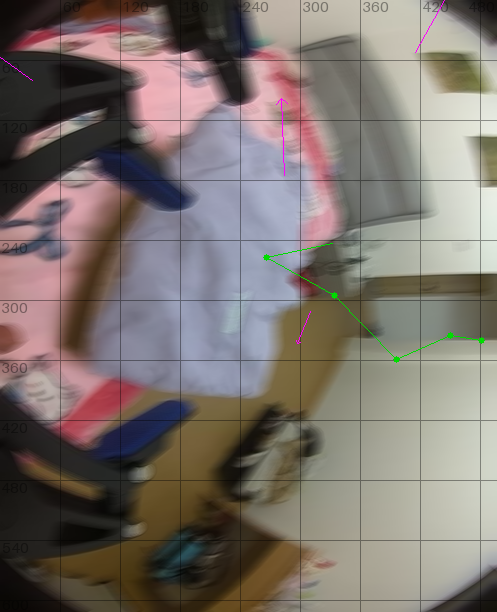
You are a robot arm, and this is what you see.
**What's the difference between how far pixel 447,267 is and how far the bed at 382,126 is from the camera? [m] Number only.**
0.34

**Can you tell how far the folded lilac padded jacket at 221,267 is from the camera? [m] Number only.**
0.30

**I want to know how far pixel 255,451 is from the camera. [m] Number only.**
1.23

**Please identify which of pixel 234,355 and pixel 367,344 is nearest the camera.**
pixel 234,355

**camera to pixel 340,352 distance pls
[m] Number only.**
2.54

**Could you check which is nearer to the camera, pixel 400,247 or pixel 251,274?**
pixel 251,274

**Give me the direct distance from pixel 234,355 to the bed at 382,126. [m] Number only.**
1.67

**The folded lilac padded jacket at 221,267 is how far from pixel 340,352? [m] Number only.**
2.55

